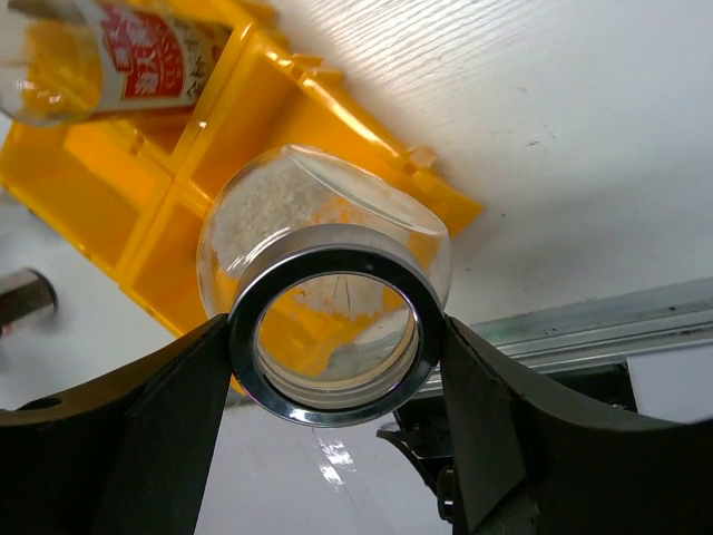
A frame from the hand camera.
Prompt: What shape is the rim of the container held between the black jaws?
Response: Round, like a ring

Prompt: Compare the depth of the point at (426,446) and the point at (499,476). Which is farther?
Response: The point at (426,446)

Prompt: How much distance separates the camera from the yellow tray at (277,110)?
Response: 340 mm

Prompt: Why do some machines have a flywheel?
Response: A flywheel stores rotational energy and helps keep the machine's speed steady.

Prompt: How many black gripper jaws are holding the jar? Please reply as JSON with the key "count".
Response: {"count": 2}

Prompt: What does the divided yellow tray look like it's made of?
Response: Shiny plastic

